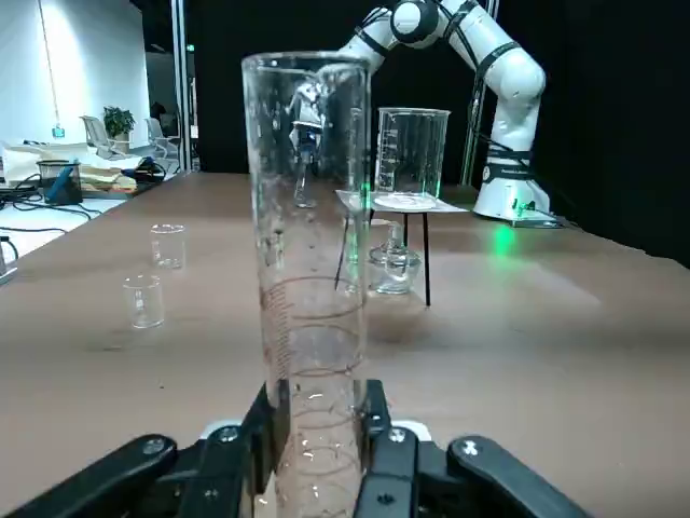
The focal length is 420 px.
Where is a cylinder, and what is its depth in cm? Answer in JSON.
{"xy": [307, 116], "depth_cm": 10.3}
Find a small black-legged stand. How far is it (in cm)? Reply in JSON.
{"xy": [427, 290], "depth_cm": 56.7}
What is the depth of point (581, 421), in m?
0.35
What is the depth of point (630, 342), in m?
0.50
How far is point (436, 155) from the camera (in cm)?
53.7
